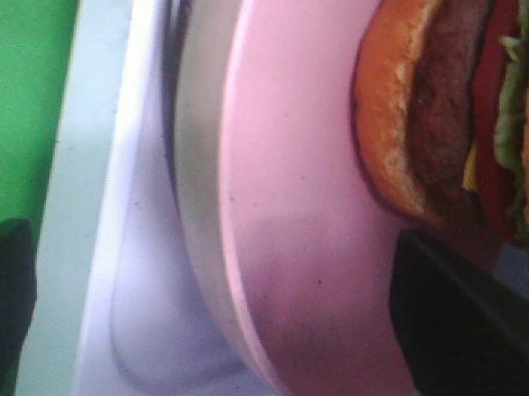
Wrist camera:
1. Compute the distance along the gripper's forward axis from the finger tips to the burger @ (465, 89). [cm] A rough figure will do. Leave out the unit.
6
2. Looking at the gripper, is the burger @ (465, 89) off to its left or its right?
right
